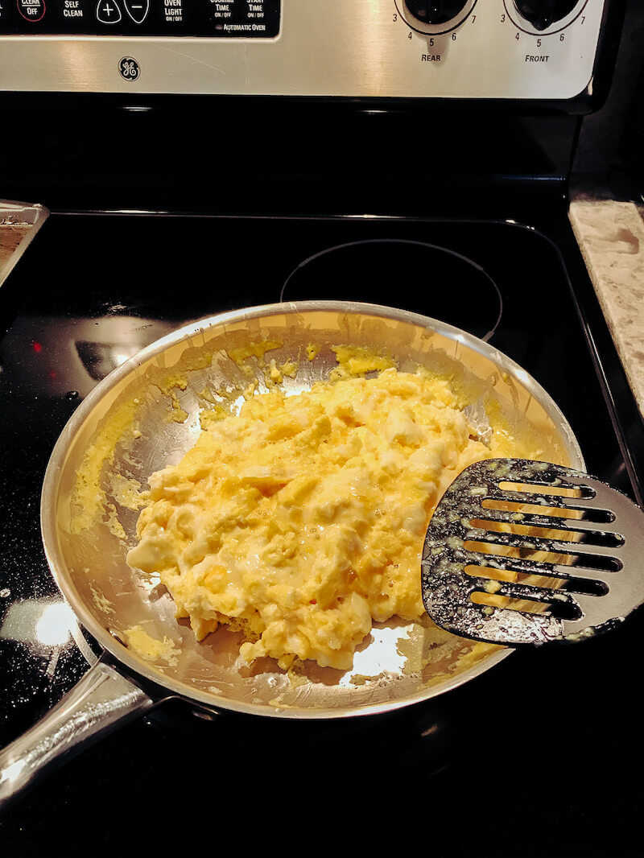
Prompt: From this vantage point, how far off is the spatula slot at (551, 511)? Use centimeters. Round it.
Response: Roughly 45 cm

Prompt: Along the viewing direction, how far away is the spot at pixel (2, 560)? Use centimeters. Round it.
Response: Roughly 46 cm

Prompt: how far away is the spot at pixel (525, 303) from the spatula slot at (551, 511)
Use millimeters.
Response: Roughly 187 mm

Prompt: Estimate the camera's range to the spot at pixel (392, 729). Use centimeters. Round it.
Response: Roughly 40 cm

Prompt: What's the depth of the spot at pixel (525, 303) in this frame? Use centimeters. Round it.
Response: Roughly 59 cm

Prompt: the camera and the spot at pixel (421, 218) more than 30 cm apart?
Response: Yes

